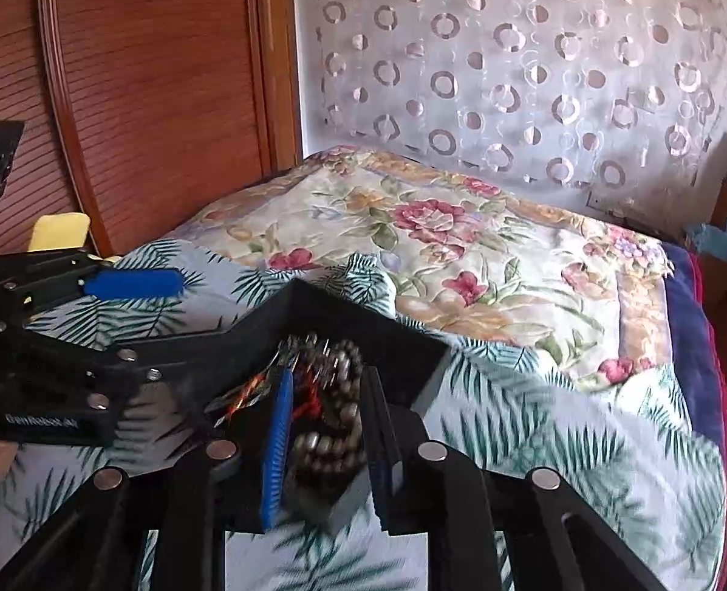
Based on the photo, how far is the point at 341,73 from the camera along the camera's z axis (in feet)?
6.17

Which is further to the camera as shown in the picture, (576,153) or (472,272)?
(576,153)

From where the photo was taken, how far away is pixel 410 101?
181.8 centimetres

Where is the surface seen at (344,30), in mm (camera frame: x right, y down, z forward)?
(-68, -1471, 1707)

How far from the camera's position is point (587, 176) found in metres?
1.59

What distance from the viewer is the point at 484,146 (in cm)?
178.7

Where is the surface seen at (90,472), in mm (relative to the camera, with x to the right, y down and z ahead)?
(-191, 130, 192)

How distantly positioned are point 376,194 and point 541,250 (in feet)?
1.77

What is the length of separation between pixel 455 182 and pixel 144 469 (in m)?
1.26

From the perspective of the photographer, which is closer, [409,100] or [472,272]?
[472,272]

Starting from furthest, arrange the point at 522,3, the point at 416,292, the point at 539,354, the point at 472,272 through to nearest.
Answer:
the point at 522,3, the point at 472,272, the point at 416,292, the point at 539,354

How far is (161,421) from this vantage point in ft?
0.77

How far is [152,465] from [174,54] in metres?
1.04

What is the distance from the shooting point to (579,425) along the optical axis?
0.24 metres

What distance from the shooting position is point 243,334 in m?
0.25

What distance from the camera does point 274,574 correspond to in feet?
0.53

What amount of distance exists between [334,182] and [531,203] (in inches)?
26.38

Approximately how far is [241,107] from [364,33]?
3.538 ft

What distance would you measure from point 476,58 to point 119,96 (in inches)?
62.70

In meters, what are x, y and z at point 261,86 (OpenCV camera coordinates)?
(-0.341, -0.730, 1.120)

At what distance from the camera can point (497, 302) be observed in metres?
0.77

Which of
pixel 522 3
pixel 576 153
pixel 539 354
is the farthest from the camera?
pixel 576 153

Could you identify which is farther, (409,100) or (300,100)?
(300,100)
